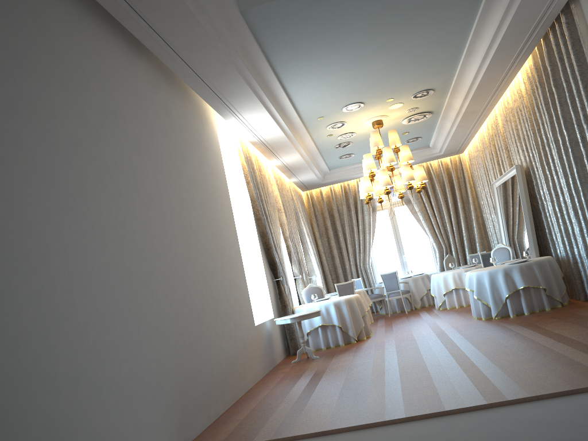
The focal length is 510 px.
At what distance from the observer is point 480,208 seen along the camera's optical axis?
15046mm

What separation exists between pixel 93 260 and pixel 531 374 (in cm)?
397

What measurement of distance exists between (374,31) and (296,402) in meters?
4.79

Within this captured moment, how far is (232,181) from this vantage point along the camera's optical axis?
9.68 m

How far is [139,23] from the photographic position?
499 cm

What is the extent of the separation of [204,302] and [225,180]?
2.71 m

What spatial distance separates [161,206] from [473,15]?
492 cm

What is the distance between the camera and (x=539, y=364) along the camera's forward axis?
4.97 m

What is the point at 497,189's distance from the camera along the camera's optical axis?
38.4 feet

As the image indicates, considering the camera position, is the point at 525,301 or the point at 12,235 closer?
the point at 12,235

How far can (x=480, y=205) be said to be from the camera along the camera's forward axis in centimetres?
1472

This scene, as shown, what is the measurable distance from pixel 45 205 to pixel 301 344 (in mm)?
6779

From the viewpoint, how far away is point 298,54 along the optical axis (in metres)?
6.99

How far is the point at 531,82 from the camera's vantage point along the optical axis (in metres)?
8.75

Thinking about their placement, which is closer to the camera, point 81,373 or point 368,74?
point 81,373

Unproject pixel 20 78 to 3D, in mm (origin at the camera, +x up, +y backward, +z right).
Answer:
(992, -3553, -1905)

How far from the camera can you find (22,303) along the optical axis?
307cm

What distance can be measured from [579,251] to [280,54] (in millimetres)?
5804

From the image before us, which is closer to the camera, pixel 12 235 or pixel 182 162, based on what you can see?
pixel 12 235

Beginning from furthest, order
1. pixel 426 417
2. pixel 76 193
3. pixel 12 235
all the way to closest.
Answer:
pixel 426 417 → pixel 76 193 → pixel 12 235

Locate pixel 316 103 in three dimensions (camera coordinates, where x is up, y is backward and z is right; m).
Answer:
(2.08, -9.04, 0.39)

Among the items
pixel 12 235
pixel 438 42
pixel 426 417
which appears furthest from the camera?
pixel 438 42

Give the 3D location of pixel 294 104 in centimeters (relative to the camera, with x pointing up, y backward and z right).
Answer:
(203, -887, 2)
